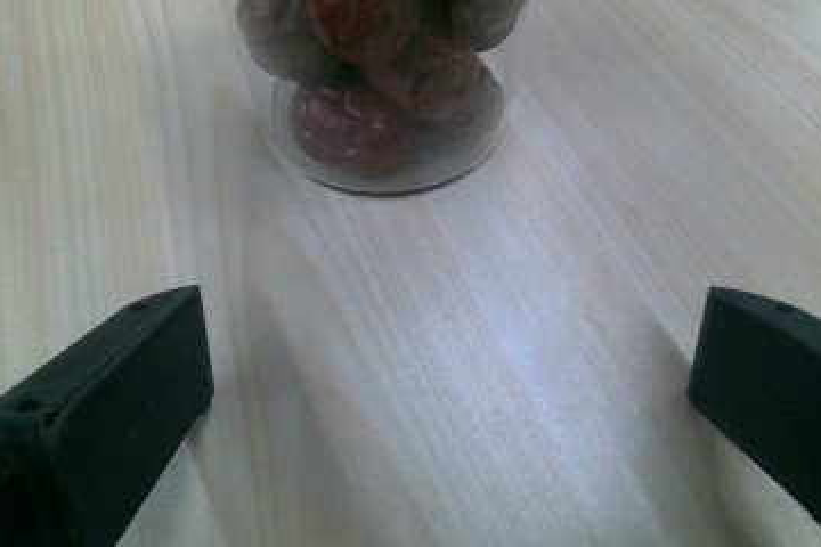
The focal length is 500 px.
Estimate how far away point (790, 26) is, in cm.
14.4
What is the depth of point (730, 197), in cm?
11.7
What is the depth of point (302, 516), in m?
0.087
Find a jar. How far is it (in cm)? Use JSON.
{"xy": [384, 74], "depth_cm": 9.2}
